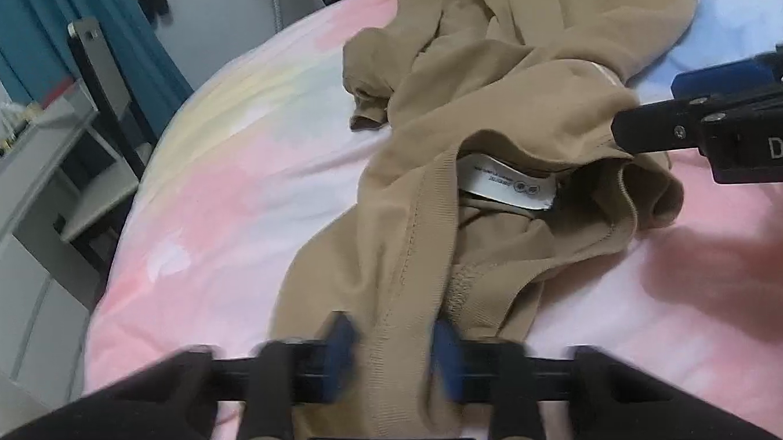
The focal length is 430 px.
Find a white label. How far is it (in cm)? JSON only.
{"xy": [507, 185], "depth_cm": 16.3}
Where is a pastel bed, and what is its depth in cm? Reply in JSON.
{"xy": [249, 185], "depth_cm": 34.9}
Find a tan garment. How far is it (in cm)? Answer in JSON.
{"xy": [510, 92], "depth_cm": 20.0}
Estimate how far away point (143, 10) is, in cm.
135.3
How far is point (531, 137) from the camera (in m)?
0.171
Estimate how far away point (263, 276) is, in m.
0.269
